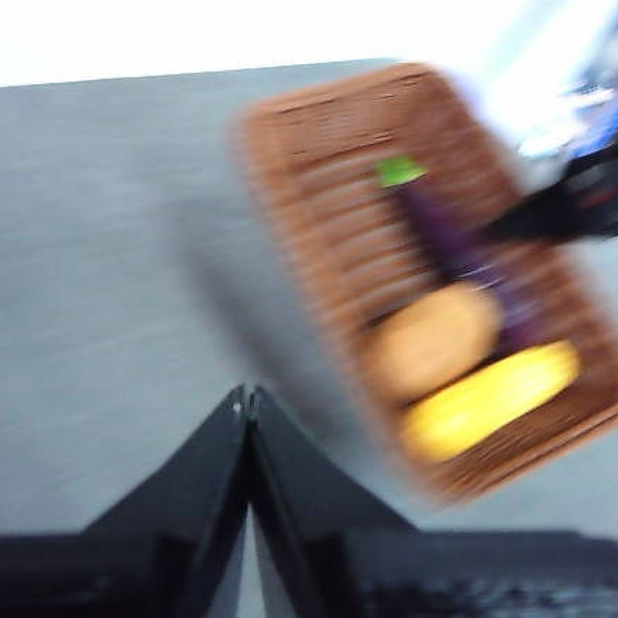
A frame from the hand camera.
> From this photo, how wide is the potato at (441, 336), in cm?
5.6 cm.
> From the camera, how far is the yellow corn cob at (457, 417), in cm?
40.2 cm.
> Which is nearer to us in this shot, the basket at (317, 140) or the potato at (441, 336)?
The potato.
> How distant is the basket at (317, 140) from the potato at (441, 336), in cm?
19.4 cm.
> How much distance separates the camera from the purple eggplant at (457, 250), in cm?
48.3 cm.
